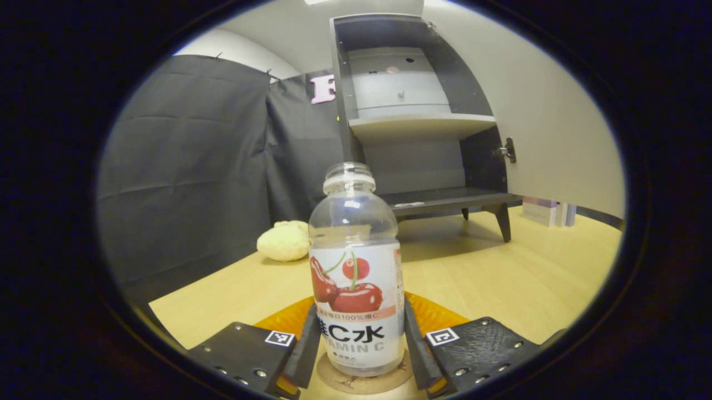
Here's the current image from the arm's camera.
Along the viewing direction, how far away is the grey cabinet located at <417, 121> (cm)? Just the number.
31.9
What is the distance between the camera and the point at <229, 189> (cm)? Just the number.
75.8
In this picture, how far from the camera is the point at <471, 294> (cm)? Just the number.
19.9
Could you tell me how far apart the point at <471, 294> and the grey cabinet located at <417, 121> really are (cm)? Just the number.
37.9
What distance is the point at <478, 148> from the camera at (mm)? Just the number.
405
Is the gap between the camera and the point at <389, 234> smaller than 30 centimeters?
yes
